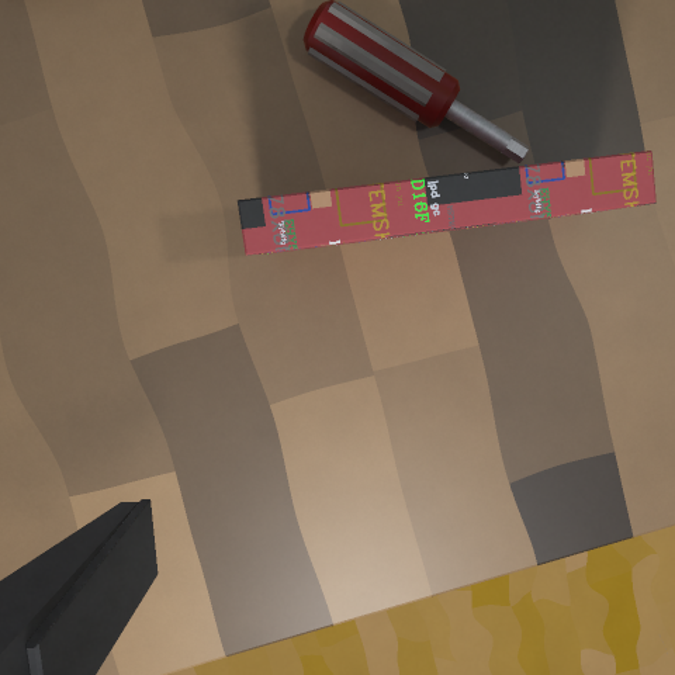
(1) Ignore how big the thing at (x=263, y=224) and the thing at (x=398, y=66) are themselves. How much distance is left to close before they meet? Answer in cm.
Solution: 0.7 cm
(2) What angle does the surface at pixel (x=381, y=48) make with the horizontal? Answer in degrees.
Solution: 7 deg
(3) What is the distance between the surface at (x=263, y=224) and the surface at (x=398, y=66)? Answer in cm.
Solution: 11.2 cm
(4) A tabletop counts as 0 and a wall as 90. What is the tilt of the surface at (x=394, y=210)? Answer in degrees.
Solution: 0 deg
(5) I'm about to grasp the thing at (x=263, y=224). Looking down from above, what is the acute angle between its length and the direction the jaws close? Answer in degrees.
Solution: 6 deg
